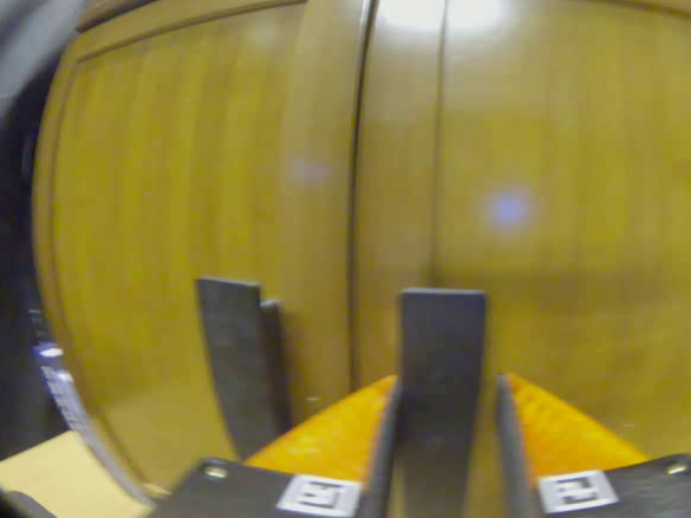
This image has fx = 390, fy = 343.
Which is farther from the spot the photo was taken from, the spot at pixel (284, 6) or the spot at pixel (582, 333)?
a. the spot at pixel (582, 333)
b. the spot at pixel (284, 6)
b. the spot at pixel (284, 6)
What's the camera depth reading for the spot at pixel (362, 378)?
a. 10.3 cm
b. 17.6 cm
b. 17.6 cm
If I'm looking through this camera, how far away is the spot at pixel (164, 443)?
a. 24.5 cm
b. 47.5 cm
a. 24.5 cm
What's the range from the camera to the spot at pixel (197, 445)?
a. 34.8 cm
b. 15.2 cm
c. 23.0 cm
c. 23.0 cm
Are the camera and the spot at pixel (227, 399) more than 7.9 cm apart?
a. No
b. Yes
b. Yes
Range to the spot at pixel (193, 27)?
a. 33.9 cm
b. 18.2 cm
b. 18.2 cm
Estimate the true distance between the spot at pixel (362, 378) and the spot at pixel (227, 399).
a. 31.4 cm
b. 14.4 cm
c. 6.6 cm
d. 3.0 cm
c. 6.6 cm
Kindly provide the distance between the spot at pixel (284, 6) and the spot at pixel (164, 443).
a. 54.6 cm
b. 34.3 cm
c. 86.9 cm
b. 34.3 cm
